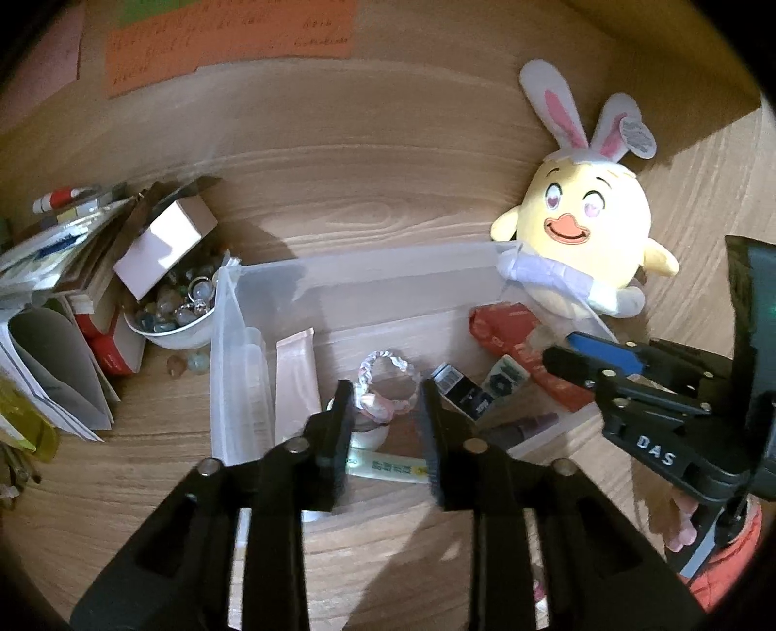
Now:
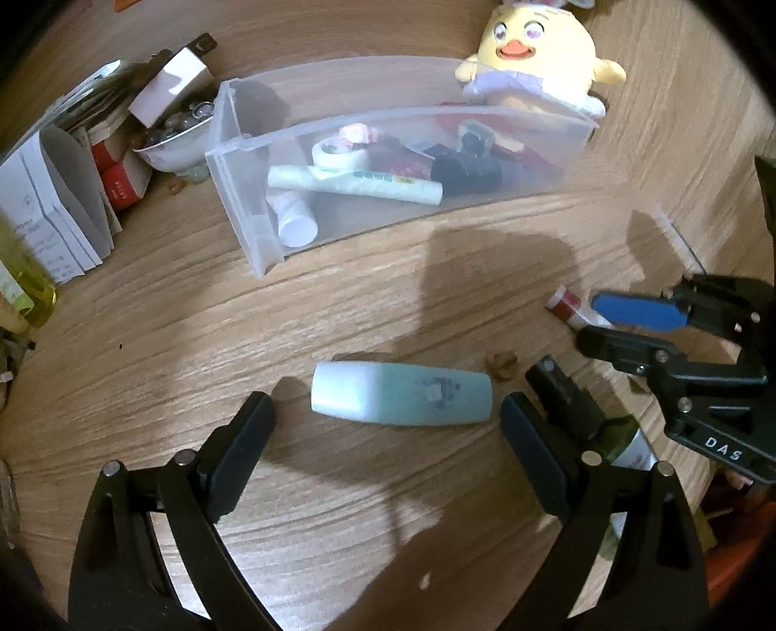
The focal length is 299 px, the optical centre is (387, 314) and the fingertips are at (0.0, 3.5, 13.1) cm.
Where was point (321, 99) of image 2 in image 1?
[343, 298]
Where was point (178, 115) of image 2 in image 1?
[171, 295]
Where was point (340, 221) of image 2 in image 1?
[357, 505]
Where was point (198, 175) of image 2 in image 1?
[199, 366]
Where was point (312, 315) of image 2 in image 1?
[327, 591]
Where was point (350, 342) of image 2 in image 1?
[360, 615]
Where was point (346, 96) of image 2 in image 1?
[371, 295]
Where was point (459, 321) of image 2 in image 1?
[452, 600]
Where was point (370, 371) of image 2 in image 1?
out of view
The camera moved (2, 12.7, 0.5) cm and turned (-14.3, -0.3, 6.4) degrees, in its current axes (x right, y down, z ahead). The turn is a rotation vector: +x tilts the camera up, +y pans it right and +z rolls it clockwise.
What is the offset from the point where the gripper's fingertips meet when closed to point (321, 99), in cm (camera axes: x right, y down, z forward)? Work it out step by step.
Same point in image 1: (343, 298)
Lens distortion: too large to triangulate
Depth: about 21.1 cm
Right of the camera: about -5.9 cm
Down from the camera: about -19.2 cm
From the fingertips = (right, down, depth) - fingertips = (-5.9, -19.2, 21.1) - (0.0, 3.5, 13.1) = (-5.9, -22.7, 8.0) cm
Would closing now pinch that exact spot? no
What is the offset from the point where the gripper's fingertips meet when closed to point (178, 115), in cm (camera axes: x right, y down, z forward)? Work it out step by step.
Same point in image 1: (171, 295)
Lens distortion: too large to triangulate
Depth: about 15.9 cm
Right of the camera: about -17.4 cm
Down from the camera: about -16.5 cm
From the fingertips = (right, down, depth) - fingertips = (-17.4, -16.5, 15.9) - (0.0, 3.5, 13.1) = (-17.4, -20.0, 2.8) cm
Would closing now pinch that exact spot? no
